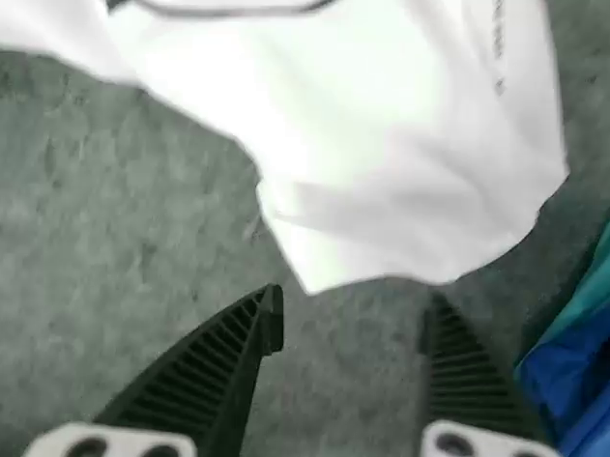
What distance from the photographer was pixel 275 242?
0.655 ft

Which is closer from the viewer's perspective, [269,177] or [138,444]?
[138,444]

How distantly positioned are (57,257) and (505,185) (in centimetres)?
19.7

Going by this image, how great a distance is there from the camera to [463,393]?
8.8 cm

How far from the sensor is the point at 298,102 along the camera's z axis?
18.0 cm

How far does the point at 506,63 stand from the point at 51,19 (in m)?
0.177

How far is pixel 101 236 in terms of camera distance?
195mm

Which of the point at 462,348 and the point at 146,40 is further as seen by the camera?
the point at 146,40

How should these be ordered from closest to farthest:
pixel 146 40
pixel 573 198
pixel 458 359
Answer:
1. pixel 458 359
2. pixel 146 40
3. pixel 573 198

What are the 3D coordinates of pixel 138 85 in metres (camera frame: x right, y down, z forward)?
(-0.067, -0.058, 0.178)

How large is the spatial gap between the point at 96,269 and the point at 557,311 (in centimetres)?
22.3

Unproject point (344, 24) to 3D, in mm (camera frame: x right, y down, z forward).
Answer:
(16, -80, 170)

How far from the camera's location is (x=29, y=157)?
7.25 inches

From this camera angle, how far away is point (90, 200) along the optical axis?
191mm

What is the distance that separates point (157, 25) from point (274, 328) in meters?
0.126

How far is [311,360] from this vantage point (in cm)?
21.8

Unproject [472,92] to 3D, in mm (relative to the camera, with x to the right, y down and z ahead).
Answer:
(68, -56, 177)

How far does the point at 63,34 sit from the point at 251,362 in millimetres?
145

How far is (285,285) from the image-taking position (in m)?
0.206

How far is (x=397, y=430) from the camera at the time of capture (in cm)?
23.3

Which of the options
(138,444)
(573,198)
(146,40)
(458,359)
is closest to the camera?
(138,444)

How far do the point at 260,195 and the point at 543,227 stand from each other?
0.439ft
